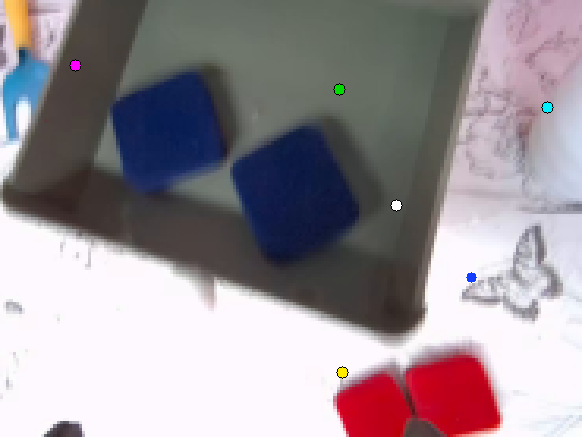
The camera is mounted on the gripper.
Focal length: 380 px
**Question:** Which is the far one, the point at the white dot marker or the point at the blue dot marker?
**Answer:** point at the blue dot marker

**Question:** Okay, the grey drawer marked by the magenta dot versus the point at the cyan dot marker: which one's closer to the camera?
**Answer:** grey drawer marked by the magenta dot

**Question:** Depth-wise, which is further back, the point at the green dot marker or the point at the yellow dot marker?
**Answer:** point at the yellow dot marker

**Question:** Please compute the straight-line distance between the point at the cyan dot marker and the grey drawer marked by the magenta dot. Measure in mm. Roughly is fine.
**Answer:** 342

